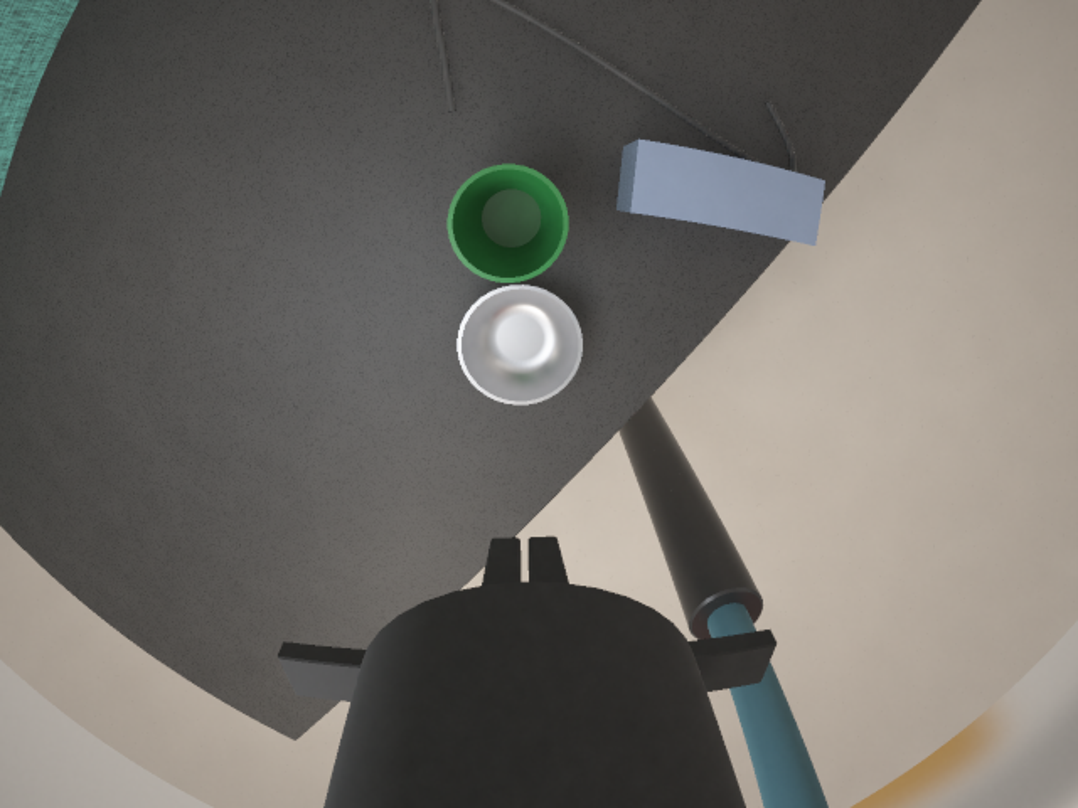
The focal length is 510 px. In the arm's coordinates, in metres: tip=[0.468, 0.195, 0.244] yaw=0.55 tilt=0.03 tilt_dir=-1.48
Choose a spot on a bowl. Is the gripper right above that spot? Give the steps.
Bowl: pixel (519, 344)
Going straight down, the gripper lands at: (524, 333)
Offset right in the image ≈ -0.004 m
Offset up in the image ≈ -0.009 m
Image right, in the arm's axes = (cos(yaw), sin(yaw)) = (cos(0.55), sin(0.55)) = (0.853, 0.523)
Image up, in the arm's axes = (-sin(yaw), cos(yaw)) = (-0.523, 0.853)
Move = offset right * image right + offset up * image up = -0.004 * (0.853, 0.523) + (-0.009) * (-0.523, 0.853) = (0.001, -0.010) m
Target = tip + move = (0.468, 0.195) + (0.001, -0.010) = (0.469, 0.185) m
Length of the move = sqrt(0.001^2 + (-0.010)^2) = 0.010 m
Lined up (within 0.02 m)? 0.010 < 0.02, so yes
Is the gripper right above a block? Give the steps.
Block: pixel (720, 191)
Going straight down, the gripper lands at: (524, 333)
Offset right in the image ≈ 0.132 m
Offset up in the image ≈ 0.115 m
Image right, in the arm's axes = (cos(yaw), sin(yaw)) = (cos(0.55), sin(0.55)) = (0.853, 0.523)
Image up, in the arm's axes = (-sin(yaw), cos(yaw)) = (-0.523, 0.853)
Move = offset right * image right + offset up * image up = 0.132 * (0.853, 0.523) + 0.115 * (-0.523, 0.853) = (0.052, 0.167) m
Target = tip + move = (0.468, 0.195) + (0.052, 0.167) = (0.520, 0.362) m
Length of the move = sqrt(0.052^2 + 0.167^2) = 0.175 m
Lined up (within 0.02 m)? 0.175 >= 0.02, so no
